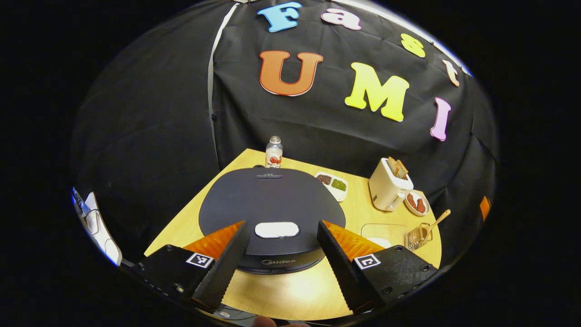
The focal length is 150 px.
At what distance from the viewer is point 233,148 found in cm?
83.2

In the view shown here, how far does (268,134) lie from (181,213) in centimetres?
57.3

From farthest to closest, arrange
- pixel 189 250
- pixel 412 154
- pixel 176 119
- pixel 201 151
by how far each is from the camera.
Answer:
pixel 201 151
pixel 412 154
pixel 176 119
pixel 189 250

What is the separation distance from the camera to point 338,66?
507mm

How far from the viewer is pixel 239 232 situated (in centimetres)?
11.6

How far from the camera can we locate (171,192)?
60.5 cm

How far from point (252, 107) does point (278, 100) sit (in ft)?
0.461

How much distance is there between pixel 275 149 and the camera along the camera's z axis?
1.596 ft

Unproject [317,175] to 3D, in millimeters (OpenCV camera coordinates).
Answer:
(114, 46, 594)

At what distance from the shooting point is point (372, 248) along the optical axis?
0.081 metres

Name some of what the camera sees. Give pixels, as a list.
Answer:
- wooden table (290, 290)
- rice cooker (273, 204)

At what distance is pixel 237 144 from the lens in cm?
80.9

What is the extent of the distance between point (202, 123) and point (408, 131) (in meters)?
1.129

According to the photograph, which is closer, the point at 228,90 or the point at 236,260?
the point at 236,260

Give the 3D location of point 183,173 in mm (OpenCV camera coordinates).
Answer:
(-606, 54, 664)

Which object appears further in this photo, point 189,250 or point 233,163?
point 233,163

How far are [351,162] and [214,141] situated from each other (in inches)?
32.66

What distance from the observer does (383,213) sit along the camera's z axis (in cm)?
45.6
